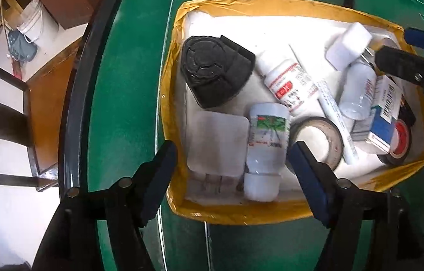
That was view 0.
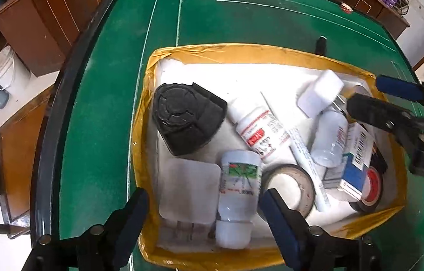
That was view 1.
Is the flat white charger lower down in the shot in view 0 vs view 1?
no
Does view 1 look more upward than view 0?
yes
